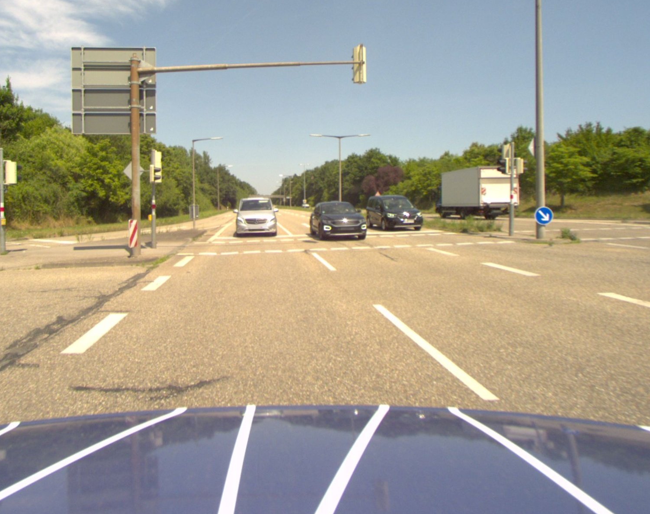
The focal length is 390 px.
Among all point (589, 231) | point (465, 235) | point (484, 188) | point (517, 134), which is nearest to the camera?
point (465, 235)

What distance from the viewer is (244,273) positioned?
920 centimetres

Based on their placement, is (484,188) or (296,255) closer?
(296,255)

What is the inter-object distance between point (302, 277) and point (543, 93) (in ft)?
36.2

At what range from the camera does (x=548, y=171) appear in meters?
39.0

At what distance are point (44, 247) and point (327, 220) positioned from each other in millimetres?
11983

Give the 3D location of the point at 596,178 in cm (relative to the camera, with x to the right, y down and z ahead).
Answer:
(2515, -786, 4272)

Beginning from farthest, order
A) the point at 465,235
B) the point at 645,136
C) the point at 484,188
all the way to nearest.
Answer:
the point at 645,136 → the point at 484,188 → the point at 465,235

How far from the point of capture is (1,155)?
2333 cm

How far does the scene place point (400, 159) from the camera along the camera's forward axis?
258ft

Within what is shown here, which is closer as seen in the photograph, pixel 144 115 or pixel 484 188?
pixel 144 115

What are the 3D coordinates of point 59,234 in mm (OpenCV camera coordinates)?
(-14516, -1079, 19183)

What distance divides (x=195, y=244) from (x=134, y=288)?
8.41 meters

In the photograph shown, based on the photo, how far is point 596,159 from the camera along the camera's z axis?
42.1m

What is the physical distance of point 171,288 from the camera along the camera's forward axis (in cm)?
754

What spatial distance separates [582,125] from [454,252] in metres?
41.9

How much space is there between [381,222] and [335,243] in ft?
18.0

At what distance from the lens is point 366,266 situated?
414 inches

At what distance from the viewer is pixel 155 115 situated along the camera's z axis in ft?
36.1

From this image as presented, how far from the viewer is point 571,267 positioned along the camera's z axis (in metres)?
10.3

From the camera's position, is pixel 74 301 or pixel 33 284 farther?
pixel 33 284

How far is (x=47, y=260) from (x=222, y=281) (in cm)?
687

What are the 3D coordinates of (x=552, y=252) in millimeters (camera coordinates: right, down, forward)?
(6234, -211, 12720)
